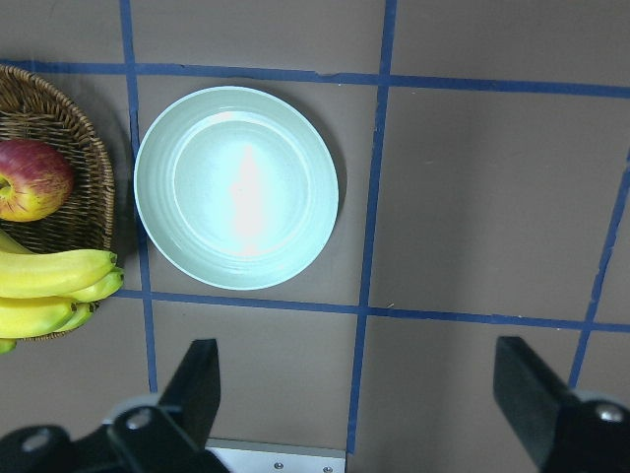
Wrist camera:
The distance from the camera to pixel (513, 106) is 42.2 cm.
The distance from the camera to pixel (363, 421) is 54.2 cm.
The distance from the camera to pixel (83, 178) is 46.0 cm.
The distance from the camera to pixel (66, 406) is 56.3 cm.
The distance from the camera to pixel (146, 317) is 51.5 cm.
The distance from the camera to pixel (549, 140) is 43.0 cm.
